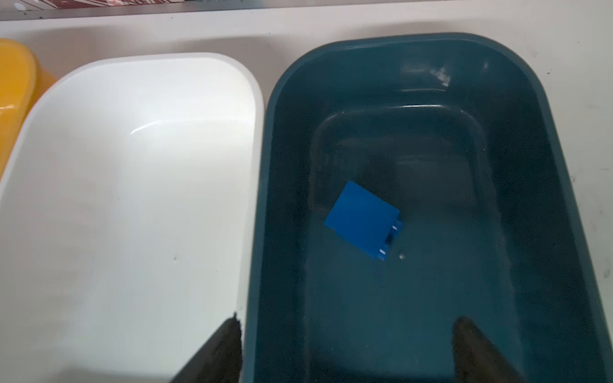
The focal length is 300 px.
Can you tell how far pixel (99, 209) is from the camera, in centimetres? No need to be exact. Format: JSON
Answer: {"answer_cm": 26}
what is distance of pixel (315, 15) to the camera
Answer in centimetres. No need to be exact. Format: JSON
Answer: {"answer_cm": 28}
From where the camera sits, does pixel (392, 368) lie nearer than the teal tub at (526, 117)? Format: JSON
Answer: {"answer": false}
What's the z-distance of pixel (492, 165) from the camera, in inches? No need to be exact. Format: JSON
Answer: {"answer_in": 8}
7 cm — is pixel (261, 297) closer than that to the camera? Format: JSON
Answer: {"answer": false}
